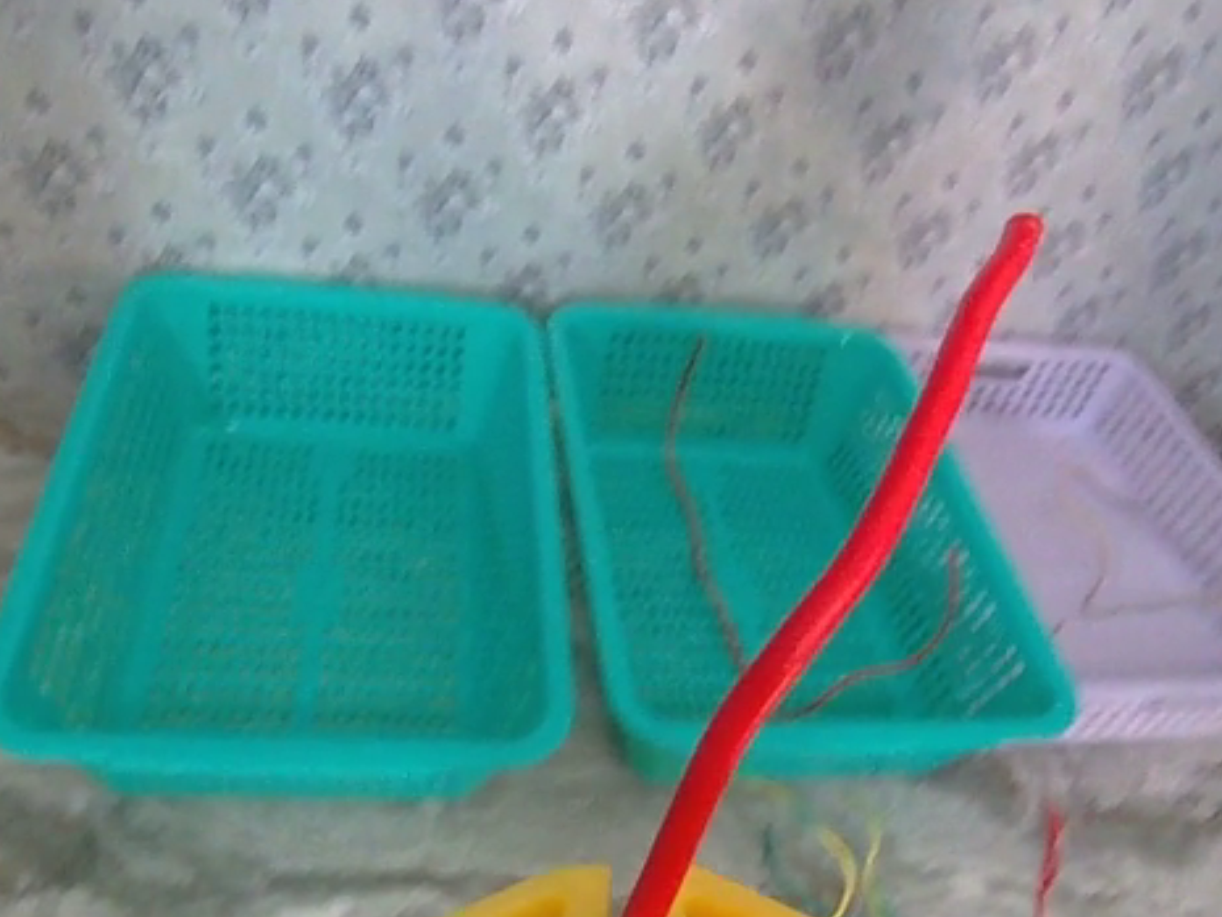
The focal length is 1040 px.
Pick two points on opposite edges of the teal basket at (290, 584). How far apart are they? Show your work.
Physical size ≈ 26.3 cm
Edges: (33, 529), (561, 540)
Size in the image = √((561 - 33)² + (540 - 529)²) = 528 px
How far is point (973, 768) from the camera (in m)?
0.643
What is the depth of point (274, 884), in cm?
51.3
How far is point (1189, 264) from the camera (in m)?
0.822
